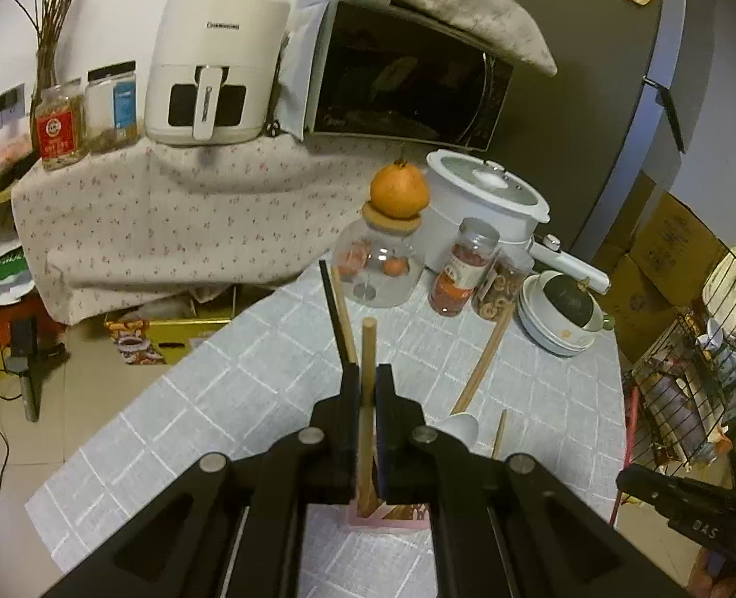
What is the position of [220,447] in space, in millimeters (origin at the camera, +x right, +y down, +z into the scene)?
(-146, 148, 265)

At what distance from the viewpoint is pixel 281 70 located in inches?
18.12

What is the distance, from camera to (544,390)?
1.339 feet

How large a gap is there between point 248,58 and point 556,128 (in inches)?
29.57

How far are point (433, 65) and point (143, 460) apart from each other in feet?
2.38

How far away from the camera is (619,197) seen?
0.55 meters

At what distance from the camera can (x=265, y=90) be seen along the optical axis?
449 mm

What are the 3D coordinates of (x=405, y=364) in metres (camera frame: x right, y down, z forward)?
(0.048, 0.084, 0.398)

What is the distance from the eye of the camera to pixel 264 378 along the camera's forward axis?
33.6 cm

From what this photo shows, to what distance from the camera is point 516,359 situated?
17.53 inches

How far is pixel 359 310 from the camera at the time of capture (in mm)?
451

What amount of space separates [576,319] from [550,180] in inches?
18.99

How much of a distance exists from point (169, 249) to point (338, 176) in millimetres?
357

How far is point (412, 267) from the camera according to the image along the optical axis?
0.46 m

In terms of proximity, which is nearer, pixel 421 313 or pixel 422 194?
pixel 422 194

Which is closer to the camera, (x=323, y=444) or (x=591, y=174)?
(x=323, y=444)

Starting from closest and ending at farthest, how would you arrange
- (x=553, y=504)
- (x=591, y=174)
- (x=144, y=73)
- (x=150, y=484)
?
(x=553, y=504) < (x=150, y=484) < (x=144, y=73) < (x=591, y=174)

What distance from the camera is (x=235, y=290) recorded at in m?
0.61

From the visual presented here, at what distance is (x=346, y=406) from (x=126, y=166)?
538 mm

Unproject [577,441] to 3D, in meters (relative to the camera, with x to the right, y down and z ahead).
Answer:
(0.303, 0.206, 0.347)

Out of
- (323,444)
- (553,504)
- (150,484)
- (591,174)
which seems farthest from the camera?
(591,174)

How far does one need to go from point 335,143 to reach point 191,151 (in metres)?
0.27
